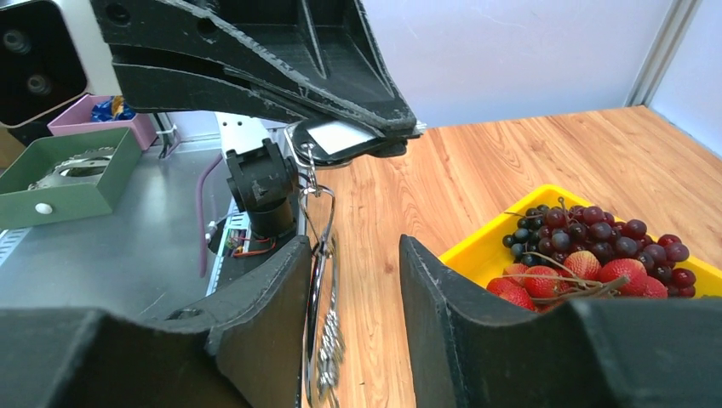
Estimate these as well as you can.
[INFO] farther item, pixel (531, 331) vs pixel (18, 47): pixel (18, 47)
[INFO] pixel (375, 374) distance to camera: 394 mm
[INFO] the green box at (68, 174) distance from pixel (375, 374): 679 mm
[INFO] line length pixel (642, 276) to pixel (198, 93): 389 mm
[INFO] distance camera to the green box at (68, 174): 683 mm
